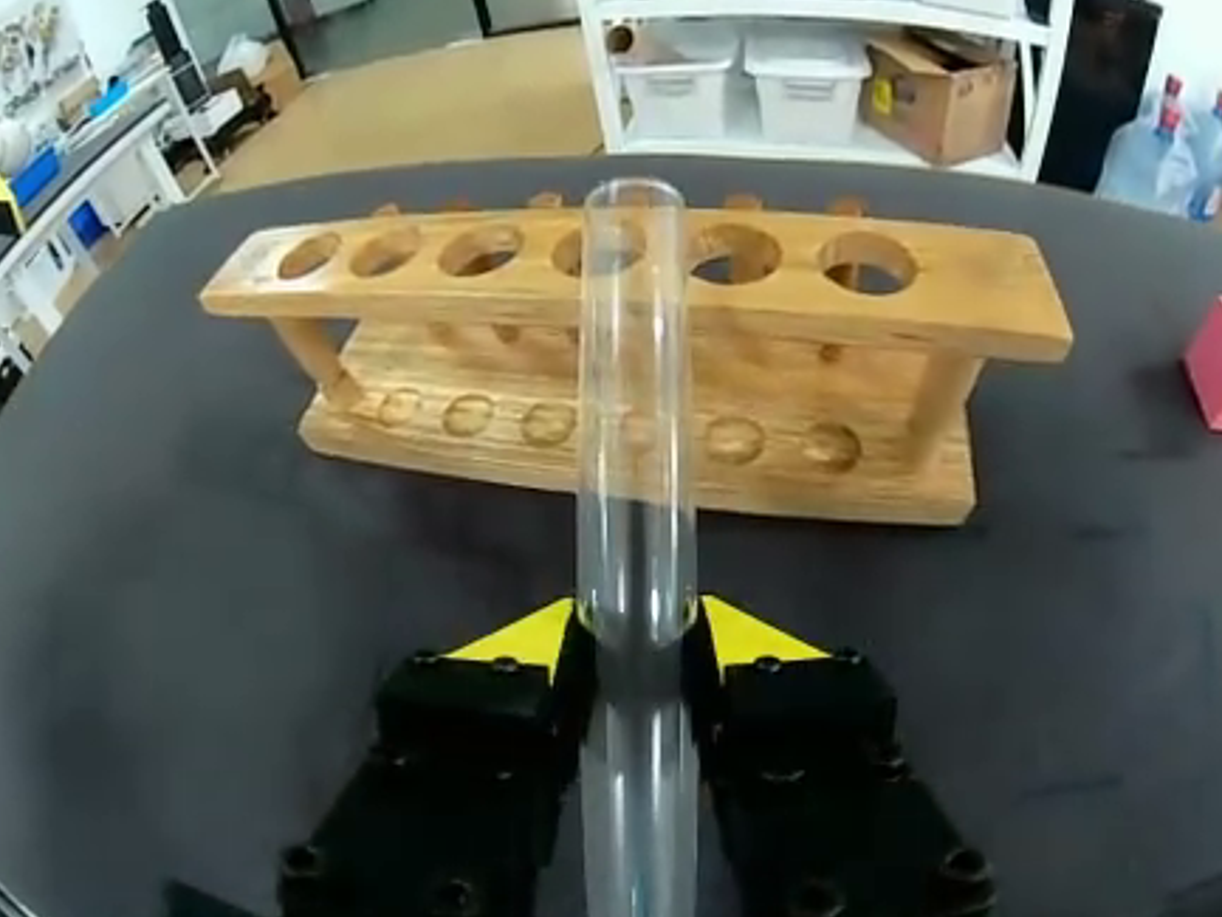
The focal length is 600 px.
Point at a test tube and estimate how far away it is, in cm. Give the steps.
Position in the image: (642, 577)
Edge pixels: (582, 626), (690, 626)
Size in pixels = 690 - 582 = 108 px
Actual size ≈ 1.8 cm
Depth = focal length × actual size / size in pixels = 600 × 1.8 / 108 = 10.0 cm
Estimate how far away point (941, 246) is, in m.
0.120
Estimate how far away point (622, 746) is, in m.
0.086
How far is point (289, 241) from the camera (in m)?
0.159
